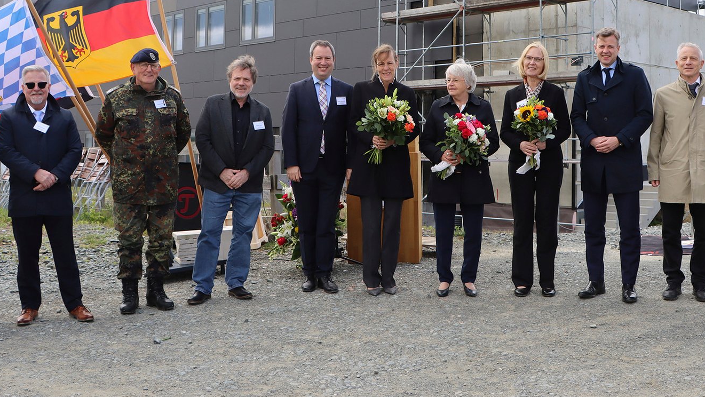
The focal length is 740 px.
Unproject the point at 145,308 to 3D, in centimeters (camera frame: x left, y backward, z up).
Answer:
(159, -586, -85)

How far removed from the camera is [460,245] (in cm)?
925

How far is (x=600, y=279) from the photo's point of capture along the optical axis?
5878 millimetres

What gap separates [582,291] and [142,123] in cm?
365

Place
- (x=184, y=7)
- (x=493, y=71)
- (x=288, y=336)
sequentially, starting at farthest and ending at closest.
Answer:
(x=184, y=7) > (x=493, y=71) > (x=288, y=336)

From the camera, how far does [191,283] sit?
697cm

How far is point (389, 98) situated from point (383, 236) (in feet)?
3.80

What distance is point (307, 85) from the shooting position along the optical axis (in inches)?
246

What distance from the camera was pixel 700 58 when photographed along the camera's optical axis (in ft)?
18.8

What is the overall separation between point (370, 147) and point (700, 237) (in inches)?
106

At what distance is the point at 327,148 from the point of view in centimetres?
626

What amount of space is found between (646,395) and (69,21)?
682cm

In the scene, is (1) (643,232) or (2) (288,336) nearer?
(2) (288,336)

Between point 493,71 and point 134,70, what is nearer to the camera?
point 134,70

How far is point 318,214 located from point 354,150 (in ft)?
2.06

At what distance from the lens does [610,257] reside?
829cm

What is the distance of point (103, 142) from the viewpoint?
222 inches

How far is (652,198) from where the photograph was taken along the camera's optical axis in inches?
543

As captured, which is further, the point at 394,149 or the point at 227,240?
the point at 227,240

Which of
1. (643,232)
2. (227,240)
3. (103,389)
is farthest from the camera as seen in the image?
(643,232)

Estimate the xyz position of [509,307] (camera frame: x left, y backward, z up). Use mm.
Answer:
(-1188, -5583, -821)

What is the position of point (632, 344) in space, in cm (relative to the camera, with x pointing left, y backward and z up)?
(-171, -450, -89)

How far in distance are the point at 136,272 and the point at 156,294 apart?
0.26 meters
